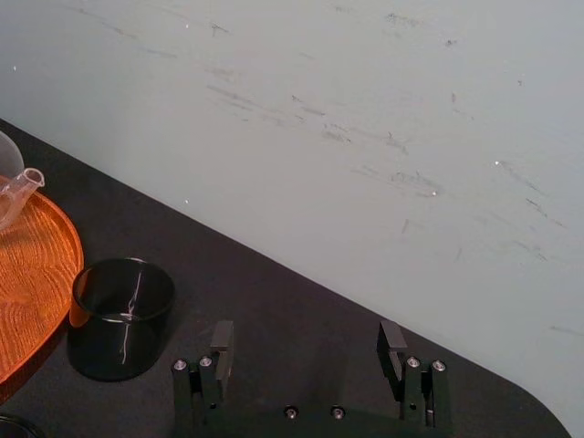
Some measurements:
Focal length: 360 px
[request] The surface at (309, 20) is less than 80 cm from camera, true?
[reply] yep
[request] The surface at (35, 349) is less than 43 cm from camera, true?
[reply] yep
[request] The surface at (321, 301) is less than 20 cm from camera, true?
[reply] nope
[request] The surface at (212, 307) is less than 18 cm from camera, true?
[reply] nope
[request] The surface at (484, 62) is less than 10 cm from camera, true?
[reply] nope
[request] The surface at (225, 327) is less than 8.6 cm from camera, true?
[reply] nope
